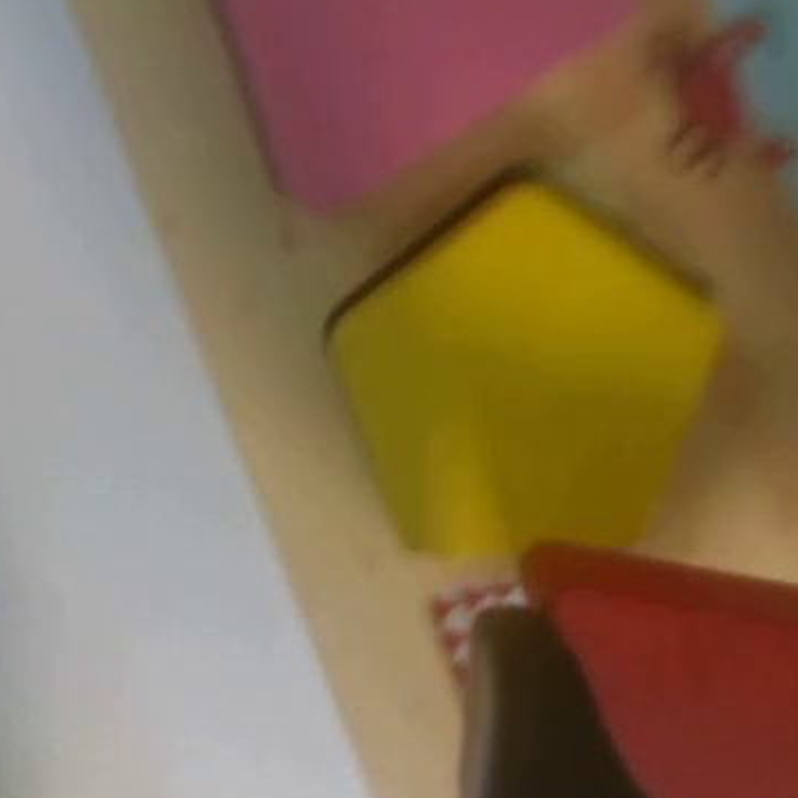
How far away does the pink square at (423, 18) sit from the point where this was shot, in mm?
130mm
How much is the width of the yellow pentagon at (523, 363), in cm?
3.8cm
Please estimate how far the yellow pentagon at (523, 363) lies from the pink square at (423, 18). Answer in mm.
36mm
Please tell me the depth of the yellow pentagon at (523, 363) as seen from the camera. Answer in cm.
14.0cm
